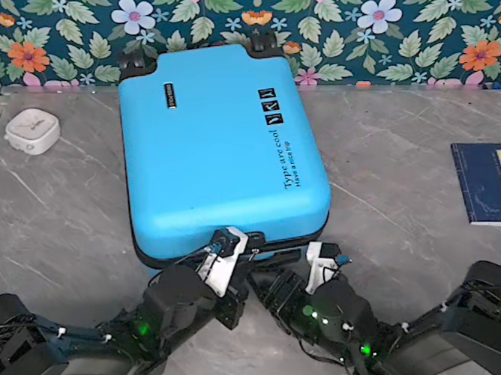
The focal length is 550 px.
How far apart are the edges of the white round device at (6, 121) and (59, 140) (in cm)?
12.3
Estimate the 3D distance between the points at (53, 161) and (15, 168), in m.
0.07
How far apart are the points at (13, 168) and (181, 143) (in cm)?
42.4
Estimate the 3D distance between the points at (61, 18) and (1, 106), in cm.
26.8
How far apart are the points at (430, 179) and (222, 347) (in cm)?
52.1
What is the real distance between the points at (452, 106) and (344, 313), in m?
0.69
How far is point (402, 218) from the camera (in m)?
1.02
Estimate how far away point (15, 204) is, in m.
1.04
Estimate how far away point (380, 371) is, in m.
0.68
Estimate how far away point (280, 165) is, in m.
0.84
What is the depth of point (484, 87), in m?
1.25
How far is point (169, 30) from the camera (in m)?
1.15
